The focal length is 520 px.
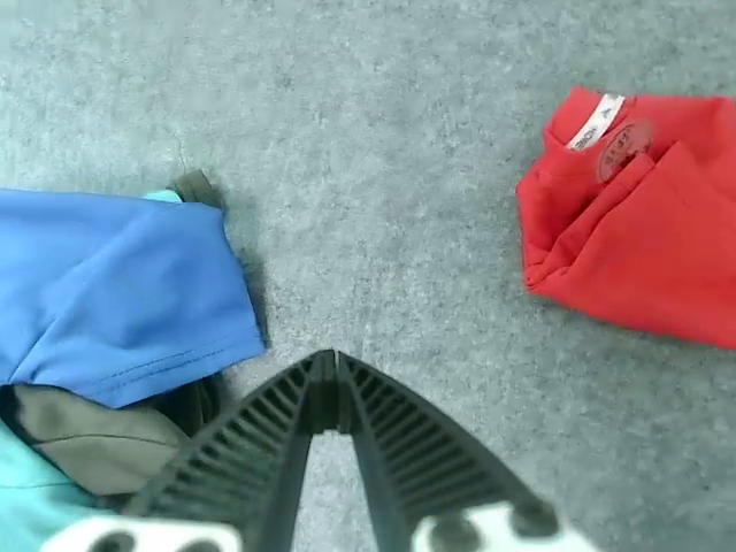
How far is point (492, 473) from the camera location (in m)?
0.087

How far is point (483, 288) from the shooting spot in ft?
0.957

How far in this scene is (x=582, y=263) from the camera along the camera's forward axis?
10.30 inches

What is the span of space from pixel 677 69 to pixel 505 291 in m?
0.157

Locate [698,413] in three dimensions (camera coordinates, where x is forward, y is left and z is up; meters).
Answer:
(0.268, -0.171, -0.070)

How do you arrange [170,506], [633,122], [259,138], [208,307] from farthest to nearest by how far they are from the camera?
[259,138]
[208,307]
[633,122]
[170,506]

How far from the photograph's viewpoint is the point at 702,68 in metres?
0.289

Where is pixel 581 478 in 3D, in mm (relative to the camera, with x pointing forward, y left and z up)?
(272, -112, -105)

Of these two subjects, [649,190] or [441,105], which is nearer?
[649,190]

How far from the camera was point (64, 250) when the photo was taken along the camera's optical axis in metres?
0.270

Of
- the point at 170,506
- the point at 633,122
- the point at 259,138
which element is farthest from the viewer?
the point at 259,138

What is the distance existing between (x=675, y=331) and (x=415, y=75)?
7.91 inches

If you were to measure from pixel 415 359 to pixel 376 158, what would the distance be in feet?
0.395

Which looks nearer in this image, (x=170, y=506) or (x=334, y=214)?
(x=170, y=506)

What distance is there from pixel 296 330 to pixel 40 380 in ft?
0.419

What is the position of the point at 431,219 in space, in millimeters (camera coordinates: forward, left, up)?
(300, -38, 33)

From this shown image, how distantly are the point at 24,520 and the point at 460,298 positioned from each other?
24.5 centimetres

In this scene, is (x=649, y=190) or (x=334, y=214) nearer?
(x=649, y=190)

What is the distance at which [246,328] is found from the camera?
0.295 metres

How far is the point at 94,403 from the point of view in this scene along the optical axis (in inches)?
9.85

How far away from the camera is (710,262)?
0.861 ft

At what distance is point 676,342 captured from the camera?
10.79 inches

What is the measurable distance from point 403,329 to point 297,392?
0.606 ft
